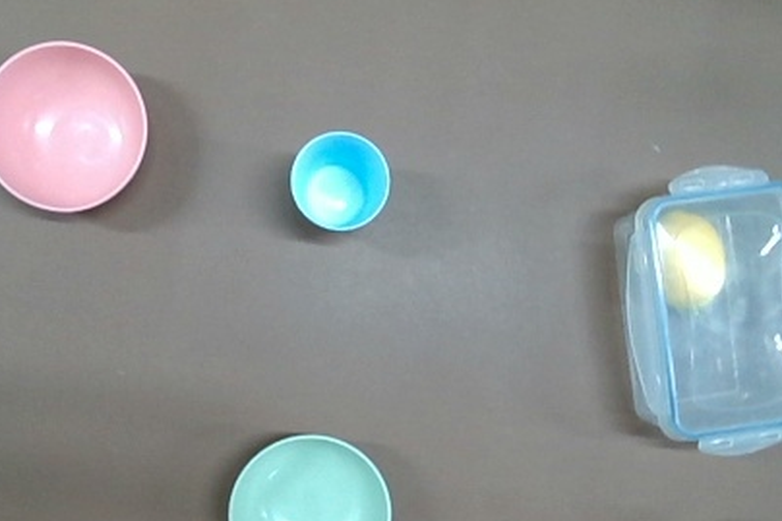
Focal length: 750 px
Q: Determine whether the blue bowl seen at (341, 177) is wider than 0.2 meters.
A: nope
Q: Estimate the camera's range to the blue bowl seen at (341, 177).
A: The estimated depth of the blue bowl seen at (341, 177) from the camera is 646 millimeters.
